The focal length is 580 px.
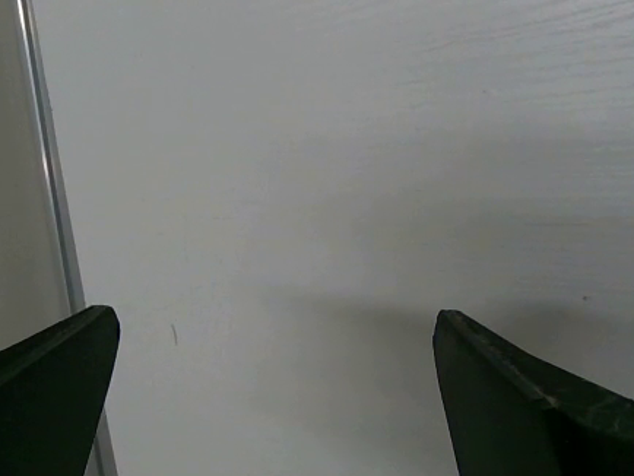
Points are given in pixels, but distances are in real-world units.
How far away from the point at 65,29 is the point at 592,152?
296 millimetres

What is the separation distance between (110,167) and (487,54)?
224 mm

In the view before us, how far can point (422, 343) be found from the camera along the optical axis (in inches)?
10.23

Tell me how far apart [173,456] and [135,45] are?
25.4 cm

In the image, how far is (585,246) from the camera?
22.0 centimetres

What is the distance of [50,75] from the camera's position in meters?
0.35

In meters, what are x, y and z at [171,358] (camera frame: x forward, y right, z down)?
(0.346, -0.089, 0.074)

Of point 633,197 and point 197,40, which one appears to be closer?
point 633,197

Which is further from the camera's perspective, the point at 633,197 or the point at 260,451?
the point at 260,451

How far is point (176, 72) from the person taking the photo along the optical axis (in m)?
0.30

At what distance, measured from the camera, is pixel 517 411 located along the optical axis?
94 mm

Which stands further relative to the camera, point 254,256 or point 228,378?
point 228,378

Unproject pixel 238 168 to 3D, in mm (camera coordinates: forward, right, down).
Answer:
(292, -40, -35)

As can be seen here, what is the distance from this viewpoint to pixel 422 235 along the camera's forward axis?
0.25m

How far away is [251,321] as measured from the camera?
308 mm

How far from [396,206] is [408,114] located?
0.04m

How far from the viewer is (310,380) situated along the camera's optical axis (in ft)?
0.97
